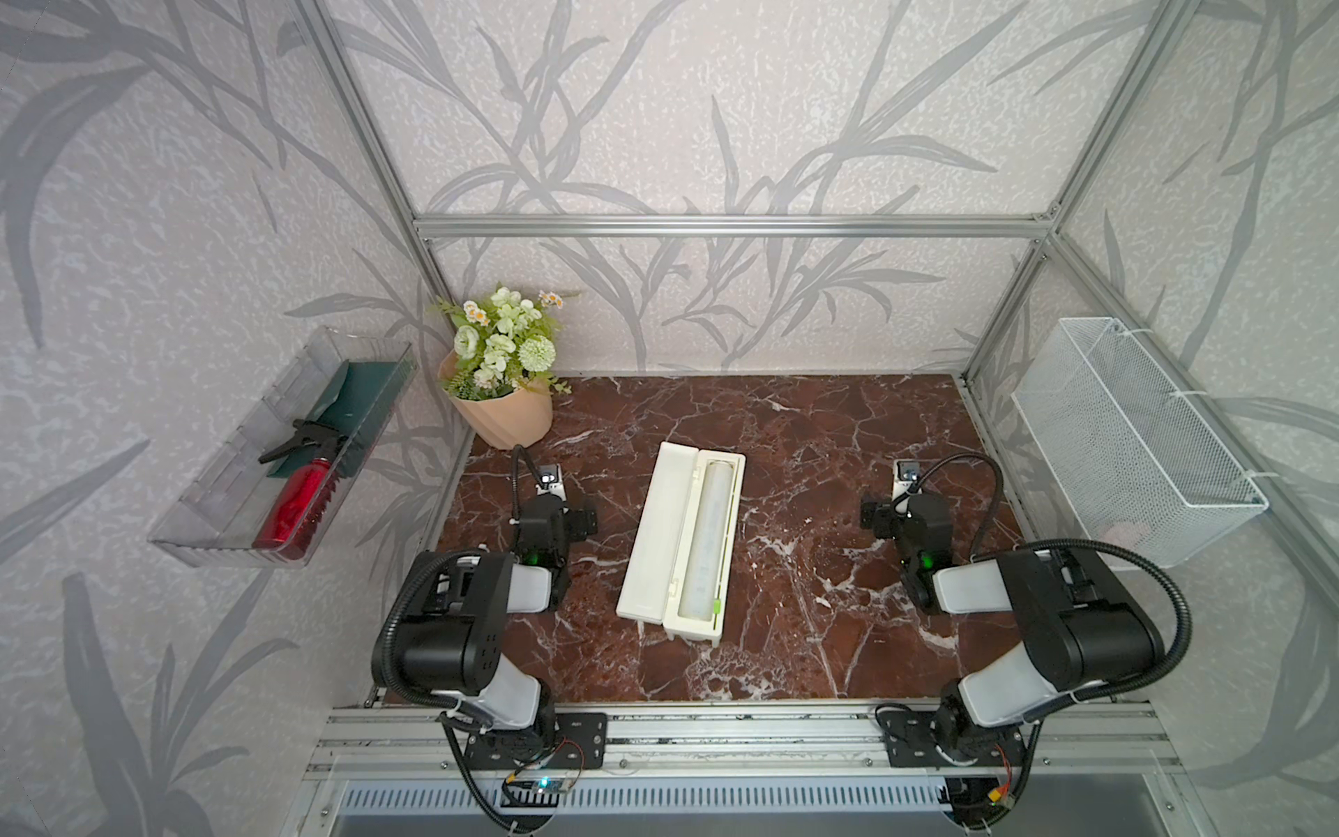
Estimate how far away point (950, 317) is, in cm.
115.7
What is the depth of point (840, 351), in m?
1.236
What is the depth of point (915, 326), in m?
1.186
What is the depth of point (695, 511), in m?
0.921
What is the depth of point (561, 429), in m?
1.137
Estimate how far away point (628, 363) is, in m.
1.251
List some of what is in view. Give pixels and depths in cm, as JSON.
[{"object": "terracotta flower pot", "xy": [525, 413], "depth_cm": 96.0}, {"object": "white green artificial flowers", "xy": [523, 330], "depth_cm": 88.4}]
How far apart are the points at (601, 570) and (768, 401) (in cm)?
52.8
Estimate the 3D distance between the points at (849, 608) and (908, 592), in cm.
16.3
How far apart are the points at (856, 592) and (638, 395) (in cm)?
63.3
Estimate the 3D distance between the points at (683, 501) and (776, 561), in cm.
20.3
